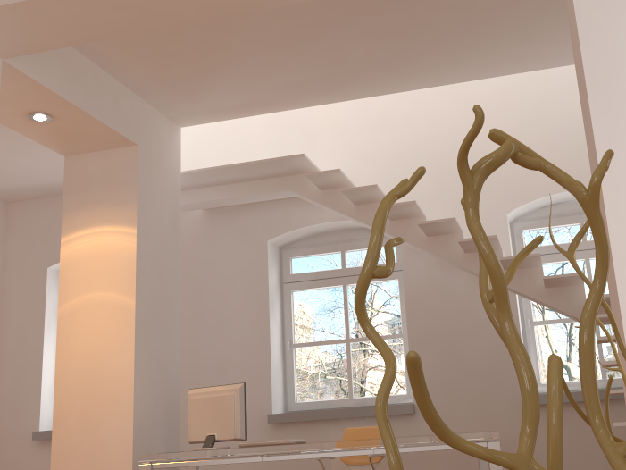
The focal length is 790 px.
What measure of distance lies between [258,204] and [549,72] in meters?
3.05

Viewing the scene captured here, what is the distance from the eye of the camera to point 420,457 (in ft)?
22.4

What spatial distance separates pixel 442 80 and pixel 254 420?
3.51 m

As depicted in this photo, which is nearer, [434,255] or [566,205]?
[434,255]

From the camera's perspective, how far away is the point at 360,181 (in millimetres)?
7535

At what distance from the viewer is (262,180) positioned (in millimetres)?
7106

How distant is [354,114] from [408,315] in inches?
80.5

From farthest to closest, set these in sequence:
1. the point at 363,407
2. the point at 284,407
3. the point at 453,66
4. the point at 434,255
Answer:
1. the point at 284,407
2. the point at 363,407
3. the point at 434,255
4. the point at 453,66

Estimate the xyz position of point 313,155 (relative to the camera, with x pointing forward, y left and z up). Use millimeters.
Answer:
(7749, -2, 784)

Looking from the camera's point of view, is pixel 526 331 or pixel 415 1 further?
pixel 526 331

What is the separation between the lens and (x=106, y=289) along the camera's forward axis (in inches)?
232

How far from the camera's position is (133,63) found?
18.5 feet

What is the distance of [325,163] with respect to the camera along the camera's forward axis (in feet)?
25.2

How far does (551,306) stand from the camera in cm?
613

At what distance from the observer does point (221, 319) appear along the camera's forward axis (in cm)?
767

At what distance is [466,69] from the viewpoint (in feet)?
19.4

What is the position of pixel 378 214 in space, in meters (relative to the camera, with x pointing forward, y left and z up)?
(0.75, -0.06, 0.02)

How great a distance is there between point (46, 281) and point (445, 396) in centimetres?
425

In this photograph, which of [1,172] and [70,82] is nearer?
[70,82]

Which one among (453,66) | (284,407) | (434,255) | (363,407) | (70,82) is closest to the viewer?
(70,82)

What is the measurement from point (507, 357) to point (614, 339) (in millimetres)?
1850

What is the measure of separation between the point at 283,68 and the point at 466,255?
2104 mm

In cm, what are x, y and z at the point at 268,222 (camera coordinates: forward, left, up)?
(774, 43, 13)
